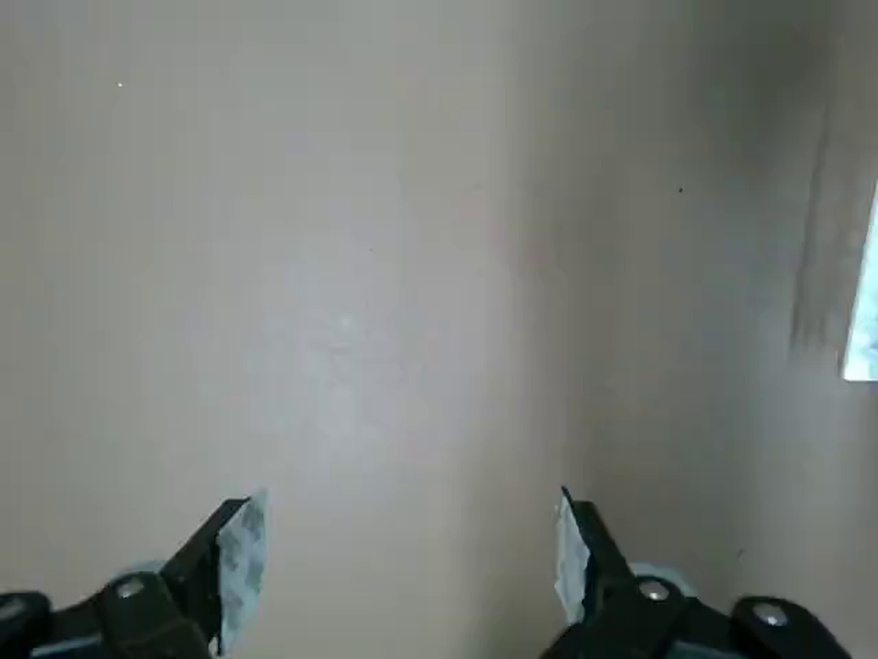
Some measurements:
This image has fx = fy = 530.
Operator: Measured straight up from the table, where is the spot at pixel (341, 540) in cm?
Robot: 0.0
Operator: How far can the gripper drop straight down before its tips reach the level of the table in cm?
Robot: 38.6
